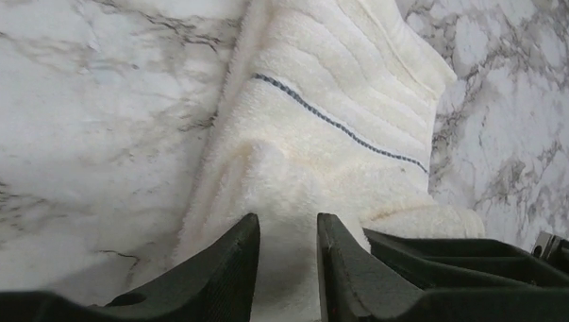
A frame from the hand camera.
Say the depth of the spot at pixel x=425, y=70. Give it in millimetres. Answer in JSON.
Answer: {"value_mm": 249}
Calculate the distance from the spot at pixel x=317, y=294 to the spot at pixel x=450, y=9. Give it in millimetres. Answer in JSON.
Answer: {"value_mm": 262}
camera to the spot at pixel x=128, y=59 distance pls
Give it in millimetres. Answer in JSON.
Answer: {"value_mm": 152}
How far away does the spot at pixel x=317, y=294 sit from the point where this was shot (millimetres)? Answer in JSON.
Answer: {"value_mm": 180}
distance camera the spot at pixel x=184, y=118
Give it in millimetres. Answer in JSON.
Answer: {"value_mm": 165}
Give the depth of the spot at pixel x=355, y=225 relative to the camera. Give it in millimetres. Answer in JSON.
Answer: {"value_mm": 192}
